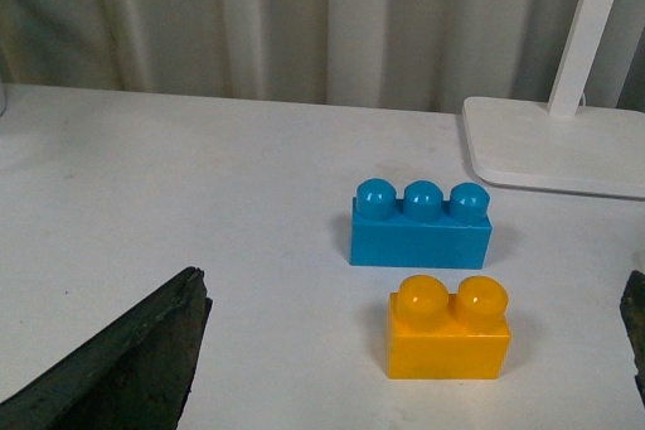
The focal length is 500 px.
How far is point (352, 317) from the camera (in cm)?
32.1
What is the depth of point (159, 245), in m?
0.370
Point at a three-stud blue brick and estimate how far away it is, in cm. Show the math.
Pixel: (420, 230)
Endpoints: (353, 221), (491, 228)
Apparent size = √((491 − 353)² + (228 − 221)²) = 138 px
Physical size ≈ 9.5 cm
Depth = focal length × physical size ÷ apparent size = 500 × 9.5 ÷ 138 = 34.4 cm
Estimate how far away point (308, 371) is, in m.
0.285
